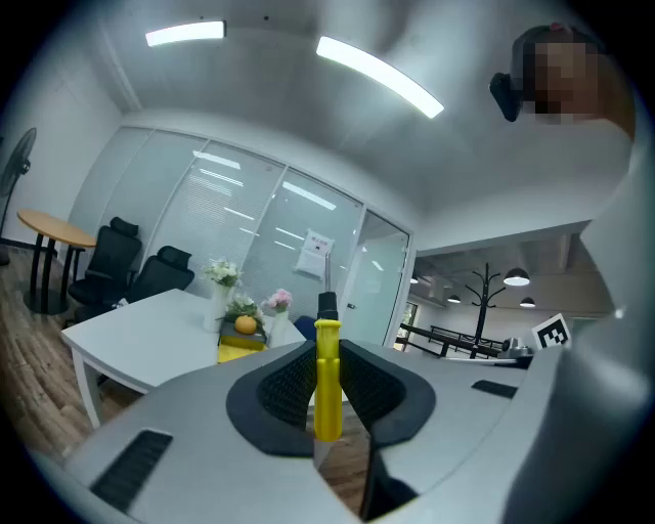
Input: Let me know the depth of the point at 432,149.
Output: about 5.4 ft
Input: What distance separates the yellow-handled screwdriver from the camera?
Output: about 0.3 ft
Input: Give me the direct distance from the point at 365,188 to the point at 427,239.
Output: about 4.2 ft
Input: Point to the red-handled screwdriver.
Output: This image doesn't seem to have a red-handled screwdriver in it.
